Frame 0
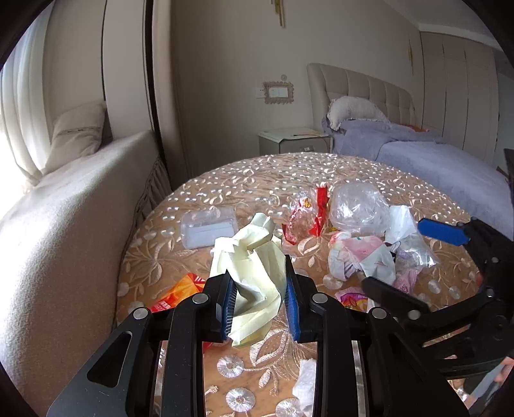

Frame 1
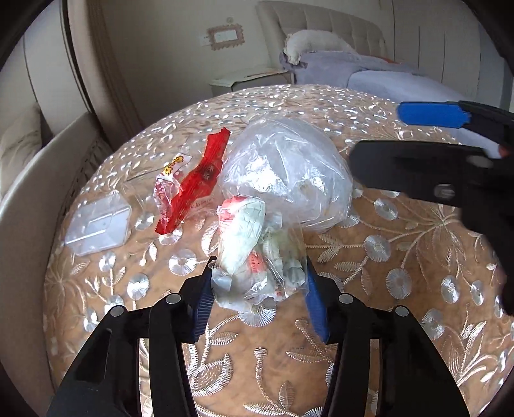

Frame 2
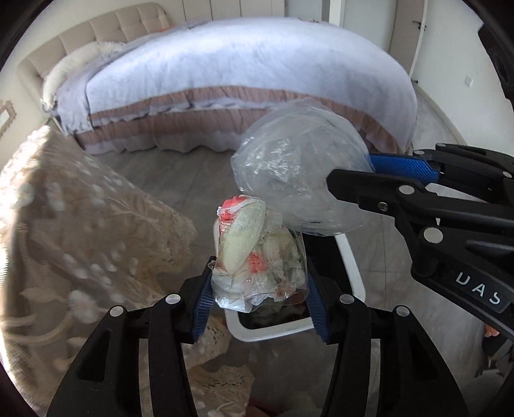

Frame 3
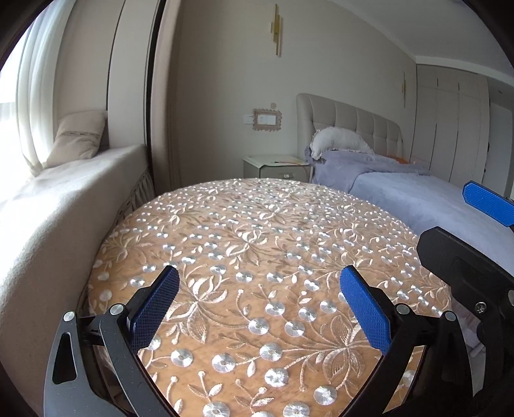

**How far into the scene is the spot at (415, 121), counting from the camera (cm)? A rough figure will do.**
236 centimetres.

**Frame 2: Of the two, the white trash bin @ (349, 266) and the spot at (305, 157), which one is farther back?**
The white trash bin @ (349, 266).

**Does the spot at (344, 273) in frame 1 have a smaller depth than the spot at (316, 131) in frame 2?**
Nope.

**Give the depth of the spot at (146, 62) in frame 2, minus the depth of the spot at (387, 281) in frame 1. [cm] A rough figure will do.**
34 centimetres.

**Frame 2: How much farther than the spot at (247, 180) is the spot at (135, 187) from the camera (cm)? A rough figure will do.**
13 centimetres.

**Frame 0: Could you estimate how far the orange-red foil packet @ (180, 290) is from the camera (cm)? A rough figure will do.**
17 centimetres.

